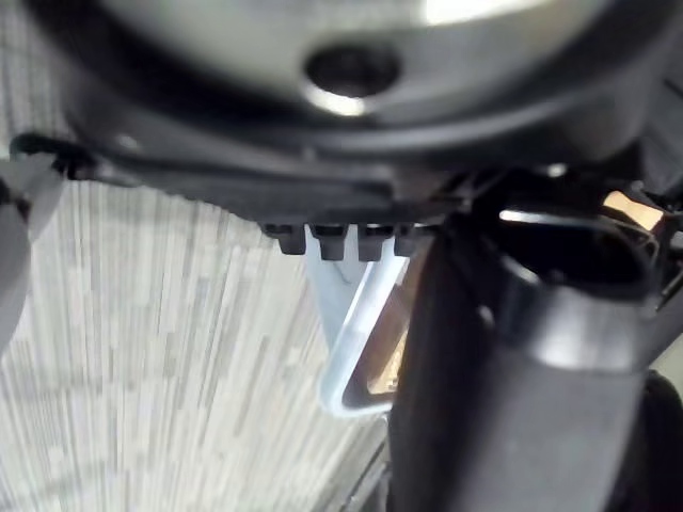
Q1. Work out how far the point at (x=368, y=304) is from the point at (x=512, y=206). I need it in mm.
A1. About 239 mm

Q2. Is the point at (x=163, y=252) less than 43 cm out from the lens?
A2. No

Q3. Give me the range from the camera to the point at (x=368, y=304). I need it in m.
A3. About 0.284 m

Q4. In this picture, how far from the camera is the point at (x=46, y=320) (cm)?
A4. About 71.9 cm

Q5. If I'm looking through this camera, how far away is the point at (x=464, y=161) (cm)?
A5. About 4.9 cm

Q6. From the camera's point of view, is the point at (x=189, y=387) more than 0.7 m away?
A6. Yes

